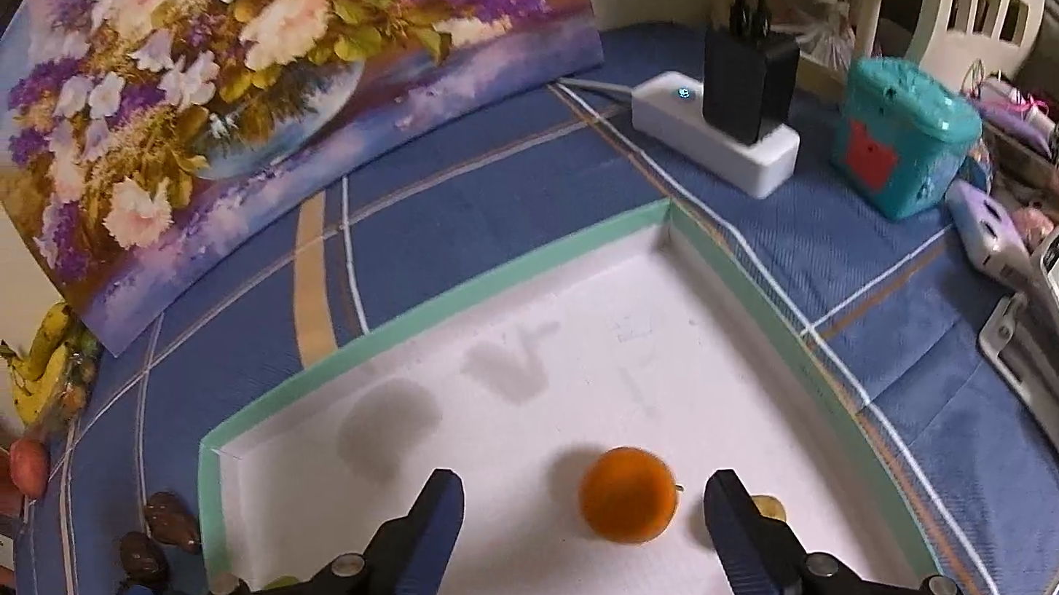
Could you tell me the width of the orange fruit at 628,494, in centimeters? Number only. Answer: 3.6
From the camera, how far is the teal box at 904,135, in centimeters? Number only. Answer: 18.0
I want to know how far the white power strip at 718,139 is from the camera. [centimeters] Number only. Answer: 23.9
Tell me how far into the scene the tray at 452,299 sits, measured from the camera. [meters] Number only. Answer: 0.203
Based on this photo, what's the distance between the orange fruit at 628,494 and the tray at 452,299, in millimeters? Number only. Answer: 120
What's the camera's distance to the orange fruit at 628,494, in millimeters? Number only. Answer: 150
